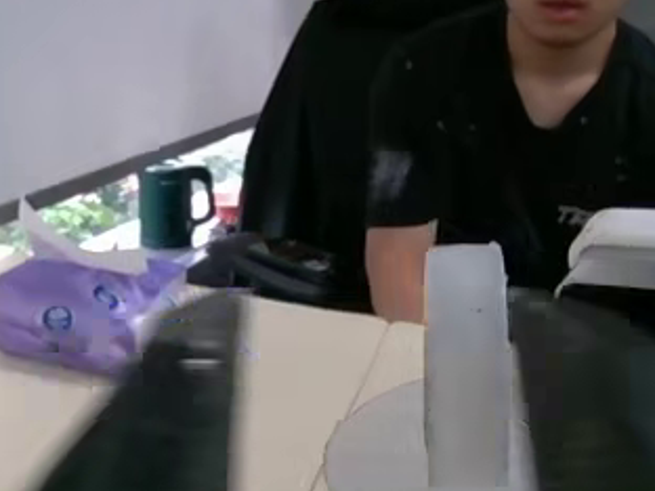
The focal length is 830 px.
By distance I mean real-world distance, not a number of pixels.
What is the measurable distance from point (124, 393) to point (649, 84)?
95.0cm

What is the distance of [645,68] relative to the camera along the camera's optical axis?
93.4 cm

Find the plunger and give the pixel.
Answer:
(462,366)

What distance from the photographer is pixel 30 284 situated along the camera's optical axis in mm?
576

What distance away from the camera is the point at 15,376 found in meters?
0.569

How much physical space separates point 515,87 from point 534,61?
0.033 metres

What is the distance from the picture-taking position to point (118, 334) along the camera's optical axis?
22.22 inches

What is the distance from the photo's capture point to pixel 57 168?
3.678 feet

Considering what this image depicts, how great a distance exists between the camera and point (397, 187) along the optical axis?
962 mm

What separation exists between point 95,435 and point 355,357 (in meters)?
0.574

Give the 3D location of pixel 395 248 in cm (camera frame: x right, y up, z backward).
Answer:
(7.6, -0.4, -96.6)

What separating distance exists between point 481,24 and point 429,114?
0.391 ft

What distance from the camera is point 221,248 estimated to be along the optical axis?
1.092 meters

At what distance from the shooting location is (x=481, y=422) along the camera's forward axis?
0.361 feet

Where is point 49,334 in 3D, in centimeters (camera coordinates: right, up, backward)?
(-19.6, -6.3, -57.2)
